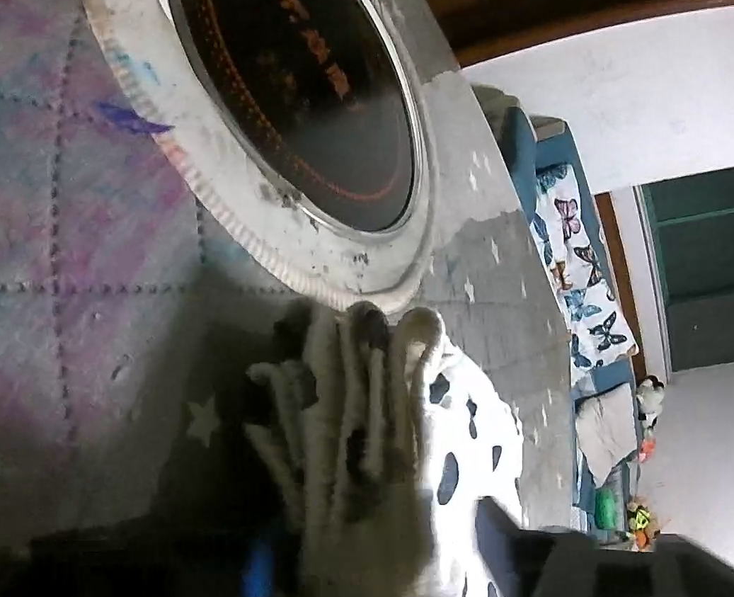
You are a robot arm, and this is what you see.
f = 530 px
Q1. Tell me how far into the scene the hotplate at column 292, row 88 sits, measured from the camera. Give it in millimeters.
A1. 262 mm

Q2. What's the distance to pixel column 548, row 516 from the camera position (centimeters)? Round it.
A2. 49 cm

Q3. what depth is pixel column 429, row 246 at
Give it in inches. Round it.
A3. 14 in

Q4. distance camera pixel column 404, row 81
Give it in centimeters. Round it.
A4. 41 cm

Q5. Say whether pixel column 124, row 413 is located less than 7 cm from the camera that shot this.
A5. no

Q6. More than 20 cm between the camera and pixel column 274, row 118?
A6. yes

